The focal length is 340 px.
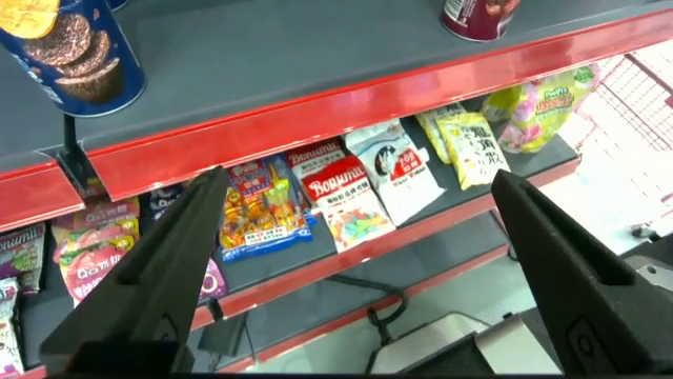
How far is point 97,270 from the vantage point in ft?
1.840

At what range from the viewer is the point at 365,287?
101.7 cm

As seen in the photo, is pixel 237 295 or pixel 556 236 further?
pixel 237 295

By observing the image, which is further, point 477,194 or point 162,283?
point 477,194

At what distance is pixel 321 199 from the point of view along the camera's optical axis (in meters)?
0.655

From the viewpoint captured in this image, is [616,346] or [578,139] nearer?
[616,346]

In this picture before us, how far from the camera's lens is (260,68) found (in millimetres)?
289

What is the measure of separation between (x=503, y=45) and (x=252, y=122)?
248 millimetres

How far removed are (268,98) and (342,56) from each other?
0.269 feet

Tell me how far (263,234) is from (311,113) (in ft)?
1.221

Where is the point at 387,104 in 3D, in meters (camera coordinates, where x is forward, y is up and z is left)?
(0.308, 0.081, -0.047)

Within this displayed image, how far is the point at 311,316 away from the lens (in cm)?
96.9

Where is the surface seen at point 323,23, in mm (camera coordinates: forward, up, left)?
(330, 165, 11)

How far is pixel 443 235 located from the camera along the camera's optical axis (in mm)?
1115

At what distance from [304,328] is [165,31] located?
829 millimetres

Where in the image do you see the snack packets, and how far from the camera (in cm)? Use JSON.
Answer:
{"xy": [352, 195], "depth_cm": 66.4}

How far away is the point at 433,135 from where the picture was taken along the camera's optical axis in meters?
0.785

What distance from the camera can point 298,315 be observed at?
3.166ft
